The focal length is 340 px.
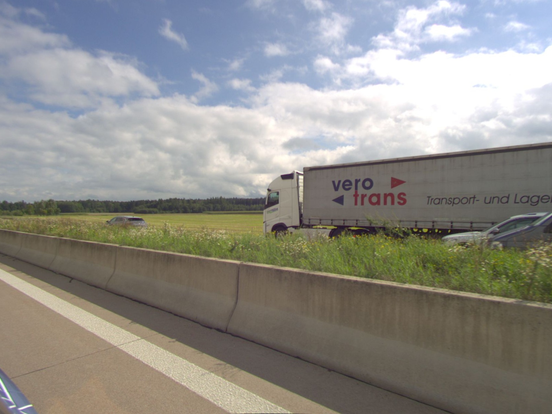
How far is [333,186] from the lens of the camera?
1654cm

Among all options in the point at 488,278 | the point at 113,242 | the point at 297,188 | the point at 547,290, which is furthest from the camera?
the point at 297,188

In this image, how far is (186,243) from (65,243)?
369 centimetres

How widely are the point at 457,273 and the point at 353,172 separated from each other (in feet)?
41.0

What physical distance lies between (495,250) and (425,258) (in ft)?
2.67

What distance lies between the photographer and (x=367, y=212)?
4.98m

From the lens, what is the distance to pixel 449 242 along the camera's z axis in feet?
13.8

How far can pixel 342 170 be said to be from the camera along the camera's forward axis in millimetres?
16391

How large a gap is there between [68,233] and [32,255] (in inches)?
72.8

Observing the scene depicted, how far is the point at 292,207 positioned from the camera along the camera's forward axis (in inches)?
721

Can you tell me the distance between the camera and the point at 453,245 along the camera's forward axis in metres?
4.13

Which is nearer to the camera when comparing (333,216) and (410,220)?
(410,220)

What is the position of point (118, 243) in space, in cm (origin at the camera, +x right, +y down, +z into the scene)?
(-340, 76, 737)

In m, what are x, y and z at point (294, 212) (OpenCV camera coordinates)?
(0.96, 0.24, 18.14)

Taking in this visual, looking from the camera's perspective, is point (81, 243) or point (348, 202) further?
point (348, 202)

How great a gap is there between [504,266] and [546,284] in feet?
1.85

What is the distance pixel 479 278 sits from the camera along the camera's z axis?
300cm

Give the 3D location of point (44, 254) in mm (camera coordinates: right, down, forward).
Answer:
(-6361, 1258, 9366)

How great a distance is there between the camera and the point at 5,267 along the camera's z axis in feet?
30.2

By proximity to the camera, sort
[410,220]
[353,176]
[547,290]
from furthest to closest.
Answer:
[353,176] > [410,220] > [547,290]

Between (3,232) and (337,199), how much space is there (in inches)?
543

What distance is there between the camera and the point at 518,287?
2.66 m

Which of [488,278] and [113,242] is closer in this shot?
[488,278]
